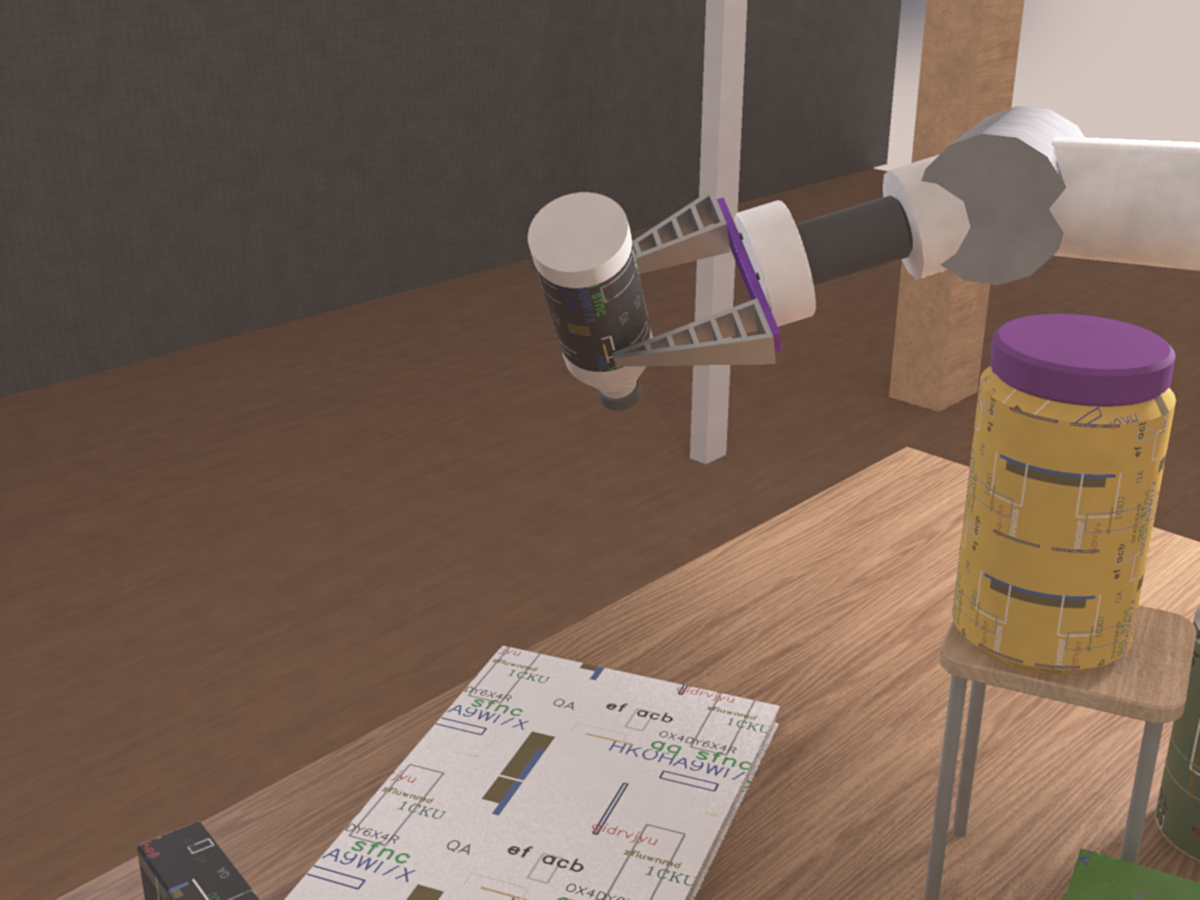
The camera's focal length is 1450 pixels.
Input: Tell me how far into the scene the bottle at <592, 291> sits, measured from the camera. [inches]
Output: 33.5
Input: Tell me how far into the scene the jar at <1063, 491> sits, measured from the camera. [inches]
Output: 21.7
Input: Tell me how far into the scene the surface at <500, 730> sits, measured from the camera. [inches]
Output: 30.4
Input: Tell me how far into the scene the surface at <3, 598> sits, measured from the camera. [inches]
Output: 101.9
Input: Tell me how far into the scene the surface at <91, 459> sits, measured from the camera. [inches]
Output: 123.6
